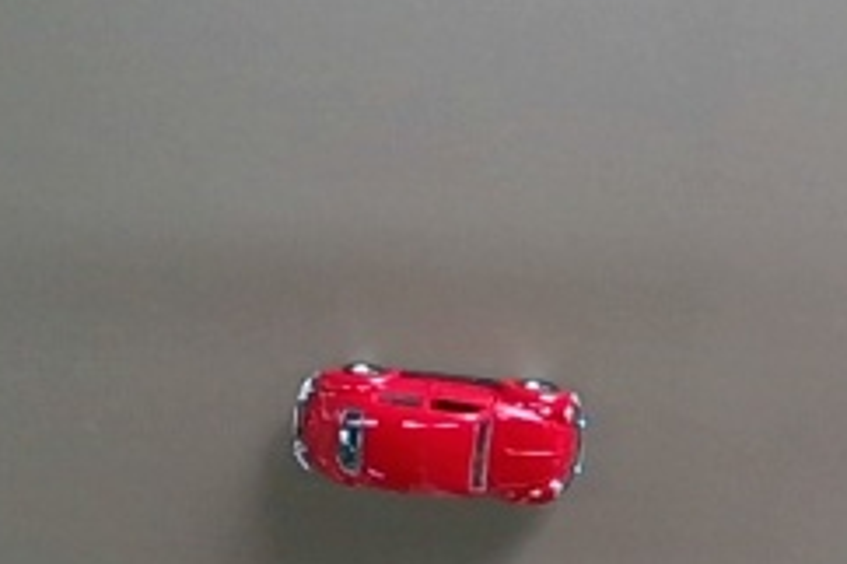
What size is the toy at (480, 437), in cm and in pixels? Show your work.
True span ≈ 11.1 cm
Edges: (296, 419), (582, 447)
Span in the image = √((582 − 296)² + (447 − 419)²) = 287 px
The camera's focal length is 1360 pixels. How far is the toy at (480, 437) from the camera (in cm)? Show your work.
Depth = focal length × true span ÷ span in the image = 1360 × 11.1 ÷ 287 = 52.6 cm
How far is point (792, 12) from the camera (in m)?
0.512
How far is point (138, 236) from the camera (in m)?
0.521
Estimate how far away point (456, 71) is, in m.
0.511
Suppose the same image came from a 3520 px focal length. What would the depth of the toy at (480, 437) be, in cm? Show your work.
Depth = focal length × true span ÷ span in the image = 3520 × 11.1 ÷ 287 = 136.1 cm
